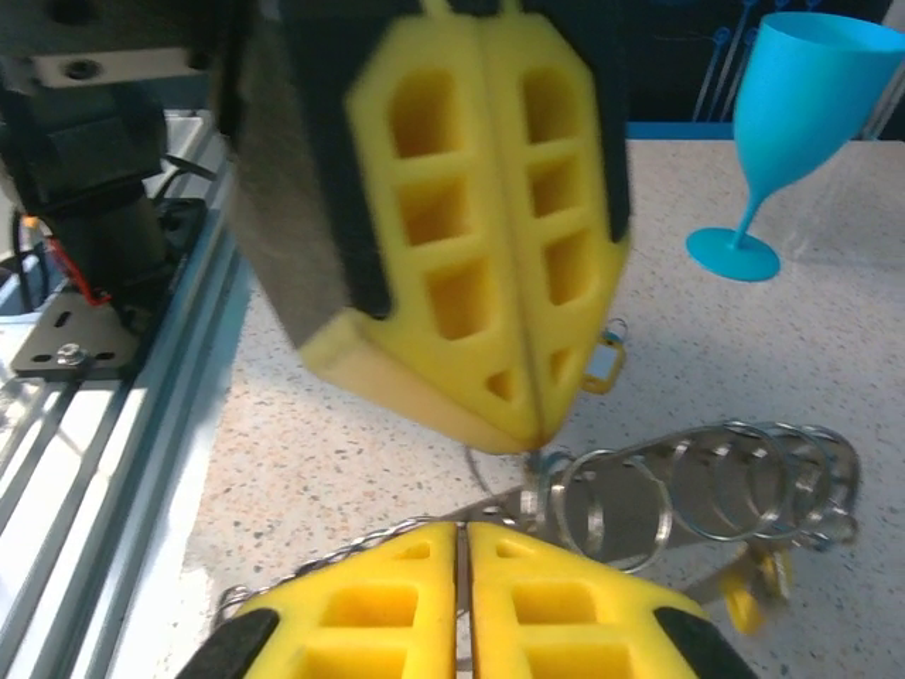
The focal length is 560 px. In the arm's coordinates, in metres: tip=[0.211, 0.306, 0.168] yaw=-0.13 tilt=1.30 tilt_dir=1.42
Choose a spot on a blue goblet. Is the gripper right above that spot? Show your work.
Blue goblet: at (818, 74)
Going straight down, the gripper lands: below the picture
Offset right in the picture ≈ 0.210 m
Offset up in the picture ≈ 0.298 m
Picture right, in the arm's axes = (cos(yaw), sin(yaw)) = (cos(-0.13), sin(-0.13)) = (0.992, -0.130)
Picture up, in the arm's axes = (-sin(yaw), cos(yaw)) = (0.130, 0.992)
Move = offset right × picture right + offset up × picture up = 0.210 × (0.992, -0.130) + 0.298 × (0.130, 0.992) = (0.247, 0.268) m
New position = tip + move = (0.211, 0.306) + (0.247, 0.268) = (0.458, 0.574) m
Length of the move = √(0.247² + 0.268²) = 0.364 m
Lined up (within 0.02 m)? 0.364 ≥ 0.02, so no
